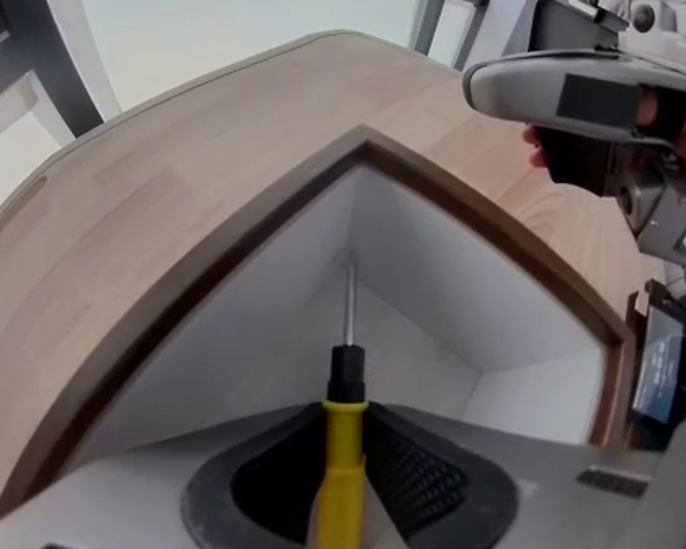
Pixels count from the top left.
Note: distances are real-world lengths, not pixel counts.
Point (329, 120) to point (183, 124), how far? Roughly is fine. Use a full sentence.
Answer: The estimated distance from point (183, 124) to point (329, 120) is 16 cm.
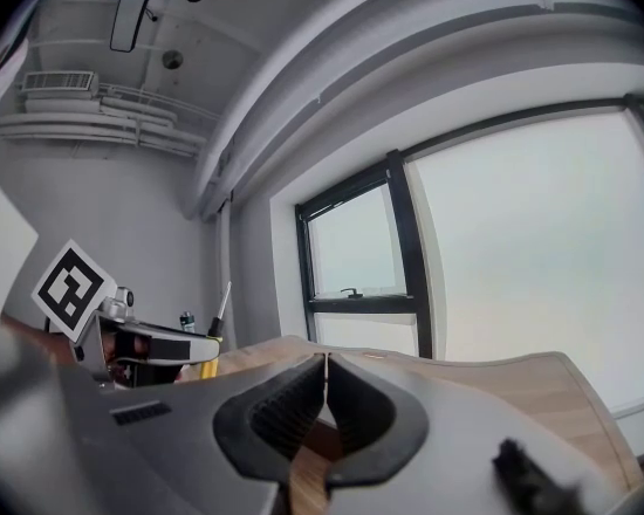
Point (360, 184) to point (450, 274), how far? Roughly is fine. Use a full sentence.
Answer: The estimated distance from point (450, 274) to point (360, 184) is 80 cm.
